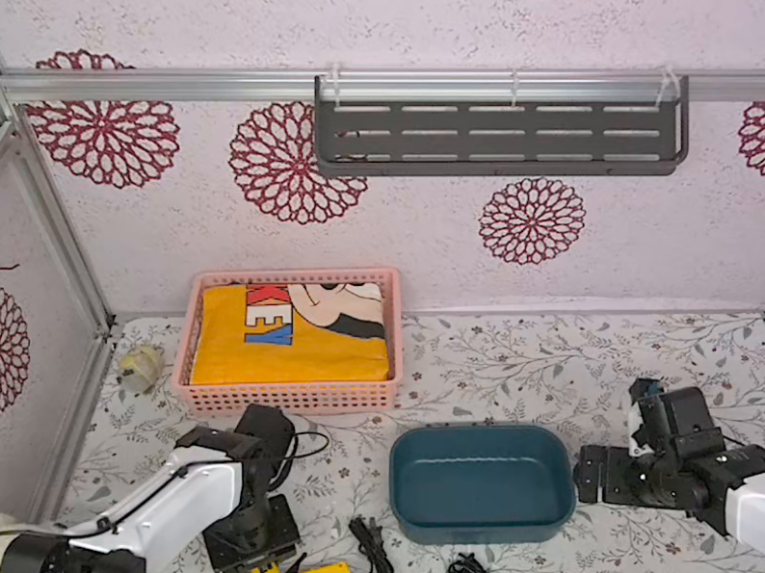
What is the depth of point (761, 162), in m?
1.076
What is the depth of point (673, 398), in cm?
70.0
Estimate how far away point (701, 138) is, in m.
1.043
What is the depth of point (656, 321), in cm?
124.1
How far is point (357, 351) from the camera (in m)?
1.100
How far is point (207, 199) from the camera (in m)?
1.109
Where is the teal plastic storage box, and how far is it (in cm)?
(446, 483), 103.1 cm
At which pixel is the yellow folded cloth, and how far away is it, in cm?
(311, 331), 113.2 cm
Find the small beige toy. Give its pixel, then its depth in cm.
(141, 367), 110.0 cm
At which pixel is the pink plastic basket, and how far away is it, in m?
(344, 397), 1.075 m
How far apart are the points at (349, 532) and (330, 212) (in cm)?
50.1
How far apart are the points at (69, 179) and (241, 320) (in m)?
0.324
